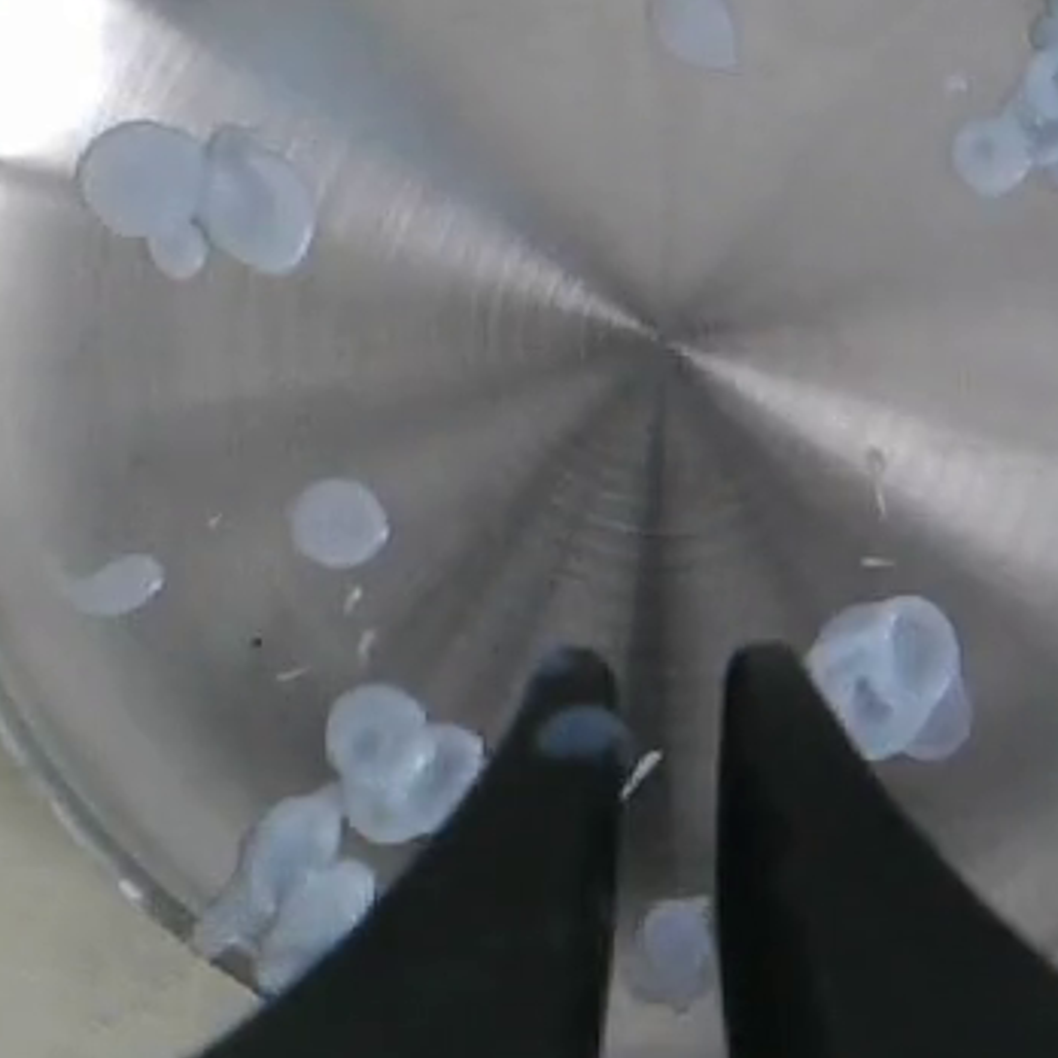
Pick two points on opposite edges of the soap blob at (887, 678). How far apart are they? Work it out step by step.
Real span ~ 2.2 cm
Endpoints: (872, 602), (902, 754)
Apparent span = sqrt((902 - 872)**2 + (754 - 602)**2) = 155 px
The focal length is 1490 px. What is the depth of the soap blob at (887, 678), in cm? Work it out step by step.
Distance = focal length * real span / apparent span = 1490 * 2.2 / 155 = 21.1 cm
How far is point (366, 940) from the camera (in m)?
0.077
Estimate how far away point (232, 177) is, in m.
0.206
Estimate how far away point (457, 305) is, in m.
0.210
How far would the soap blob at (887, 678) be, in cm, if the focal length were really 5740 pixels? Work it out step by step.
Distance = focal length * real span / apparent span = 5740 * 2.2 / 155 = 81.5 cm
